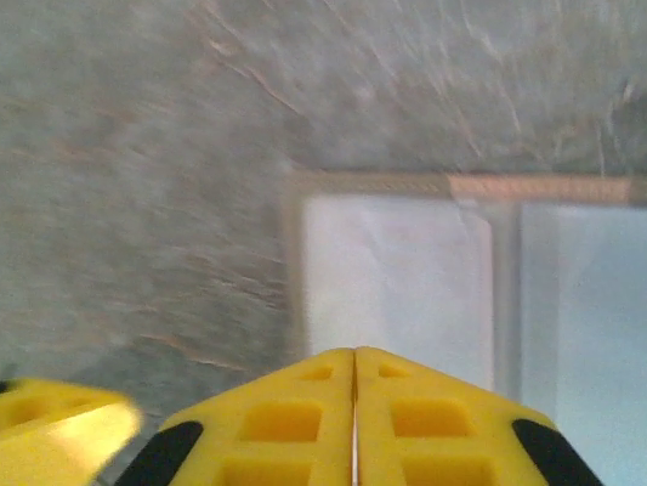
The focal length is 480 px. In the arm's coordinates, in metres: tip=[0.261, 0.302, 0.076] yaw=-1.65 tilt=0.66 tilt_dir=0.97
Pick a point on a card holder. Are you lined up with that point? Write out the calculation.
Card holder: pixel (397, 267)
Where the gripper would land if lowered vertically: (458, 290)
Error right in the image ~ -0.019 m
Error up in the image ~ 0.003 m
Image right, in the arm's axes = (cos(yaw), sin(yaw)) = (cos(-1.65), sin(-1.65)) = (-0.079, -0.997)
Image up, in the arm's axes = (-sin(yaw), cos(yaw)) = (0.997, -0.079)
Move = error right * image right + error up * image up = -0.019 * (-0.079, -0.997) + 0.003 * (0.997, -0.079) = (0.004, 0.019) m
Goal = tip + move = (0.261, 0.302) + (0.004, 0.019) = (0.265, 0.321) m
Distance to move = sqrt(0.004**2 + 0.019**2) = 0.019 m
Lined up (within 0.02 m)? 0.019 < 0.02, so yes
